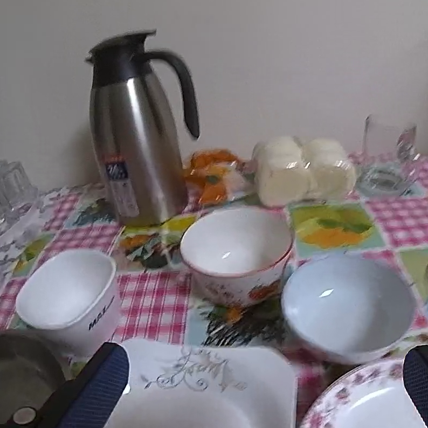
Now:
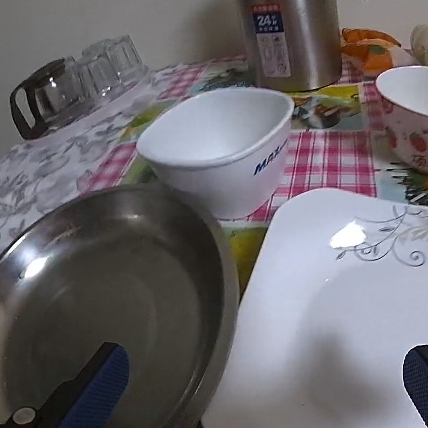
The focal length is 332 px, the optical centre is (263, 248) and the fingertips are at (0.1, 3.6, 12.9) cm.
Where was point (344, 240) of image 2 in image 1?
[149, 374]
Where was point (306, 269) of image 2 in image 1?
[124, 396]
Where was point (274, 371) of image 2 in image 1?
out of view
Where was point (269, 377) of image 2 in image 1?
out of view
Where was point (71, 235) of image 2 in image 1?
out of view
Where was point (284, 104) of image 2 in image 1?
[109, 269]
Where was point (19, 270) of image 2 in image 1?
out of view
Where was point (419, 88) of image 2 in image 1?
[220, 237]
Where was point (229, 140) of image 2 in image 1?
[71, 304]
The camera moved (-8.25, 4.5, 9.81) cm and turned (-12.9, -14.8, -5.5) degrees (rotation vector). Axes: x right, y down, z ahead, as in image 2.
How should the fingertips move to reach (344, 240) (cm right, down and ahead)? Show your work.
Match in image 1: (149, 374)
Lens distortion: too large to triangulate
Depth ≈ 19.6 cm
Right of the camera = (x - centre x) · depth / focal length = (344 - 263) · 19.6 / 332 = 4.8 cm
Down from the camera = (y - centre y) · depth / focal length = (240 - 248) · 19.6 / 332 = -0.5 cm
From the fingertips = (right, down, depth) - fingertips = (4.8, -0.5, 19.6) - (0.1, 3.6, 12.9) = (4.7, -4.1, 6.7) cm
If I closed now, would that point be between the fingertips? no
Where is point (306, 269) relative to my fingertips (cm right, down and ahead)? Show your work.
Match in image 1: (124, 396)
Lens distortion: too large to triangulate
Depth ≈ 18.8 cm
Right of the camera = (x - centre x) · depth / focal length = (306 - 263) · 18.8 / 332 = 2.4 cm
Down from the camera = (y - centre y) · depth / focal length = (269 - 248) · 18.8 / 332 = 1.2 cm
From the fingertips = (right, down, depth) - fingertips = (2.4, 1.2, 18.8) - (0.1, 3.6, 12.9) = (2.3, -2.4, 5.9) cm
If I closed now, would that point be between the fingertips? no
